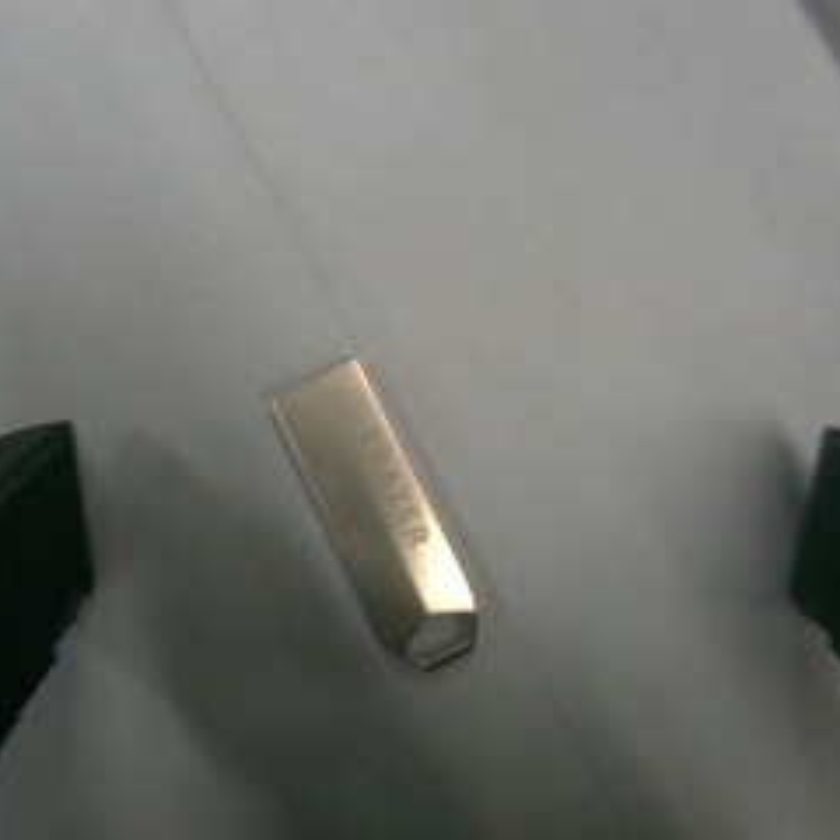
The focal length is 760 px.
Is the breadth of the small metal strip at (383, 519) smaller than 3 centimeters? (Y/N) Y
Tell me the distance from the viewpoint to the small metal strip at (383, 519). 0.096 meters
